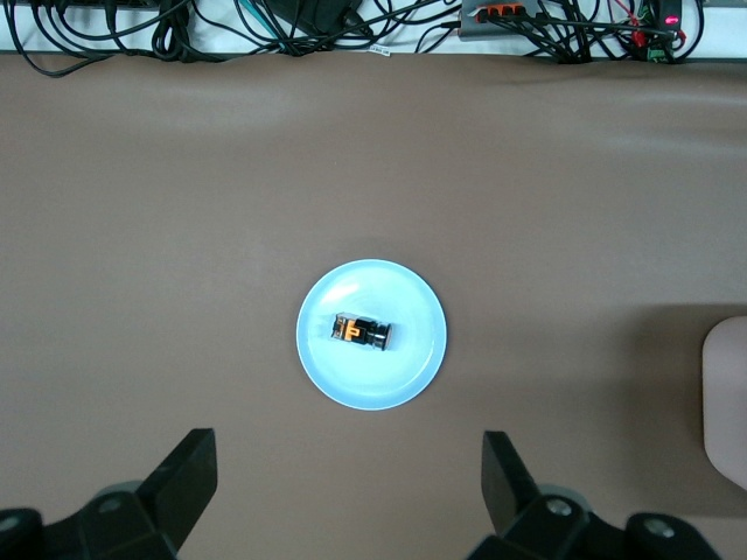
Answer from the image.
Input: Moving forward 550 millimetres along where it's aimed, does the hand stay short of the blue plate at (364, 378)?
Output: no
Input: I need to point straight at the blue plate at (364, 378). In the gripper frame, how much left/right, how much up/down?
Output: left 6 millimetres; down 91 millimetres
